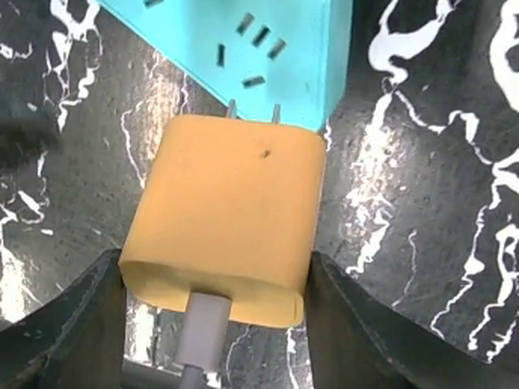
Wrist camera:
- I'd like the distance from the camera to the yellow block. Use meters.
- approx. 0.130 meters
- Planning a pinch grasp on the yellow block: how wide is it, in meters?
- approx. 0.040 meters
